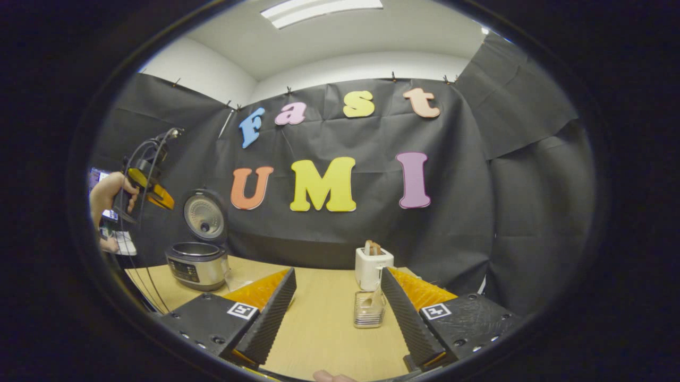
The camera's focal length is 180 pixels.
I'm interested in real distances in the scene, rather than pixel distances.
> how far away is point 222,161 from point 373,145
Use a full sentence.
The distance of point 373,145 from point 222,161 is about 1025 mm.
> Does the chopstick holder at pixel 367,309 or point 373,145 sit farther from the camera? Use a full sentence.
Of the chopstick holder at pixel 367,309 and point 373,145, the one farther from the camera is point 373,145.
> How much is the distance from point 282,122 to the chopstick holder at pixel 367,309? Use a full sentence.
The direct distance between point 282,122 and the chopstick holder at pixel 367,309 works out to 1223 mm.
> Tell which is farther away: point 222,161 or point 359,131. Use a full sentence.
Comparing point 222,161 with point 359,131, the object at greater depth is point 222,161.
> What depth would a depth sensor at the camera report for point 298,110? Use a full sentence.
The distance between the lens and point 298,110 is 1003 mm.
